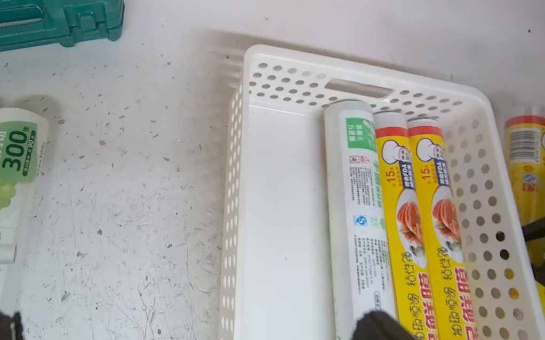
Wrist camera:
Estimate depth: the surface at 278,301. Answer in cm. Answer in JSON.
Answer: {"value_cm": 35.4}
Give the depth of the surface at 314,176 relative to the camera. Answer in cm. Answer in JSON.
Answer: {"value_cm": 40.3}
Please tell me the depth of the surface at 110,310 as seen from the camera. Answer in cm. Answer in JSON.
Answer: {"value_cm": 29.3}
